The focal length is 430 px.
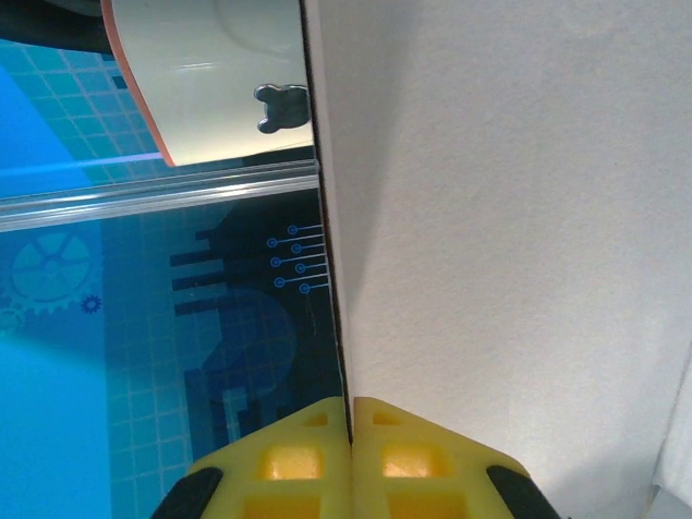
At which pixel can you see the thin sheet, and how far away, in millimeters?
(509, 216), 93 millimeters

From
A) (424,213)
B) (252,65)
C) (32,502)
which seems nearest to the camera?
(424,213)

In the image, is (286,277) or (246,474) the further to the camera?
(286,277)

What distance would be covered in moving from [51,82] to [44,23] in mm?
339

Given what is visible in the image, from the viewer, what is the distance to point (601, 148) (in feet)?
0.30

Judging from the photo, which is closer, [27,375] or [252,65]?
[252,65]

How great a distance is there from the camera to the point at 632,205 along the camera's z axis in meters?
0.10

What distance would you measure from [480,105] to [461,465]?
2.50 inches

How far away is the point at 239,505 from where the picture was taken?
0.06 meters

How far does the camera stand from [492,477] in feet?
0.20

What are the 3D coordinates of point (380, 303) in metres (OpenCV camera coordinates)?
(0.008, 0.010, 0.095)

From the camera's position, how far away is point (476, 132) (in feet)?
0.27

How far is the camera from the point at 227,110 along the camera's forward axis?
25.6cm

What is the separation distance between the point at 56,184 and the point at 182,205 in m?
0.19

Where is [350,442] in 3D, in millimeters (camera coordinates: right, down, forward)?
(1, 31, 71)

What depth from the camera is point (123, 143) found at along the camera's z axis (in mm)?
632

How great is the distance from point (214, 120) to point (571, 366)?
0.23 m

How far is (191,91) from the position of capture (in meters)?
0.23
